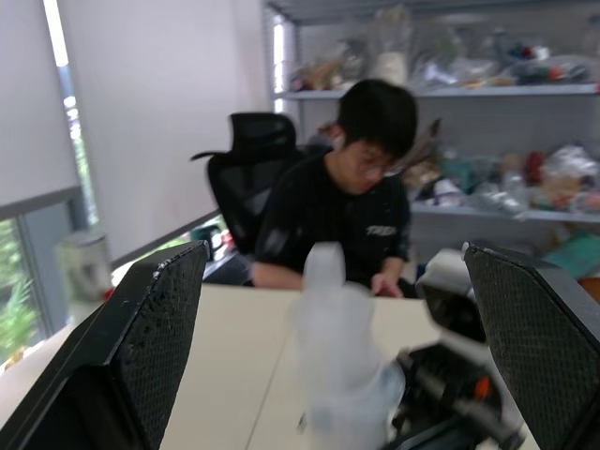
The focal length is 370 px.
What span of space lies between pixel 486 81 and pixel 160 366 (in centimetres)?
151.7

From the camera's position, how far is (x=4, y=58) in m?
0.722

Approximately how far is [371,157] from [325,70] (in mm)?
764

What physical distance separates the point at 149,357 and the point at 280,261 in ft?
2.885

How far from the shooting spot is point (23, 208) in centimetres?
77.2

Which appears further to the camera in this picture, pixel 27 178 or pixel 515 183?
pixel 515 183

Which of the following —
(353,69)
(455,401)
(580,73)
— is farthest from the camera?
(353,69)

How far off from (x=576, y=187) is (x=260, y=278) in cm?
118.7

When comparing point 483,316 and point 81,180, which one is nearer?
point 483,316

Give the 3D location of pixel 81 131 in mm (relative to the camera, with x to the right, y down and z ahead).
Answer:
(-527, -233, 873)

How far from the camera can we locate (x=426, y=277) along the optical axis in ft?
0.728

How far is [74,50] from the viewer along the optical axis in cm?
84.4

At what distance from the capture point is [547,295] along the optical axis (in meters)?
0.070

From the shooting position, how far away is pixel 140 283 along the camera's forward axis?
7.1cm

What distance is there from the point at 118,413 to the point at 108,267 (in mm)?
513

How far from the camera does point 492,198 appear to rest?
1.419m

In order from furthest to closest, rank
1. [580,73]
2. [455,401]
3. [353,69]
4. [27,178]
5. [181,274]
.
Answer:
1. [353,69]
2. [580,73]
3. [27,178]
4. [455,401]
5. [181,274]

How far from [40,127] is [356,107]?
0.701 metres

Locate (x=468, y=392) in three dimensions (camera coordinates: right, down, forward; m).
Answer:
(0.091, 0.089, 0.199)

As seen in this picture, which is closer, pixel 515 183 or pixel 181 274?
pixel 181 274

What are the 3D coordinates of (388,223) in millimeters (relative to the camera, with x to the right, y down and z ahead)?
(242, -13, 1013)

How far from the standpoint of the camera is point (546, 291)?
7.1 centimetres

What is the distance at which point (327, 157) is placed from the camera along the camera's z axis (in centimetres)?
96.8
